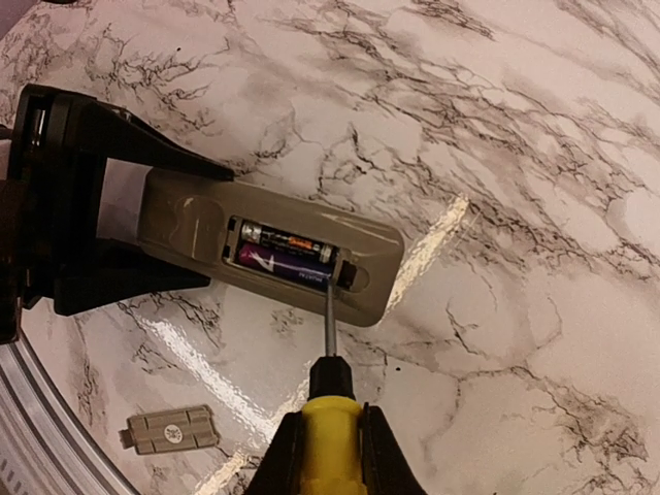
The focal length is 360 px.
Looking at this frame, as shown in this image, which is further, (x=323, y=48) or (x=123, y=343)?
(x=323, y=48)

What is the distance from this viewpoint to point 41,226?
117 mm

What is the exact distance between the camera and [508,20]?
0.212m

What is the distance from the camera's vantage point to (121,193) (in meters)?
0.206

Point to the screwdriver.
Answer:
[327,411]

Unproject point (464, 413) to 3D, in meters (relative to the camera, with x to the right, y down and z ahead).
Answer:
(0.072, 0.085, 0.157)

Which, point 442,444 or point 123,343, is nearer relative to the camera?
point 442,444

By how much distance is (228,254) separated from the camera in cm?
15.9

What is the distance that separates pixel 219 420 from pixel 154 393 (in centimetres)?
4.2

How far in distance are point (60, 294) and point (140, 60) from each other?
0.203 meters

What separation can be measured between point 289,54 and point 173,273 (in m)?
0.161

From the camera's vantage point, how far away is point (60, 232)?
126mm

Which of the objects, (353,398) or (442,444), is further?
(442,444)

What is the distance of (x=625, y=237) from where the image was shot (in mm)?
167

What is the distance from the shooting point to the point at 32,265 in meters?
0.123

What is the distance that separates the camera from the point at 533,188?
0.180m

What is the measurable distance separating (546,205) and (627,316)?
0.287 ft

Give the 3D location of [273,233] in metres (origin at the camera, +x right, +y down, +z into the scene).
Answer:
(-0.021, -0.005, 0.154)
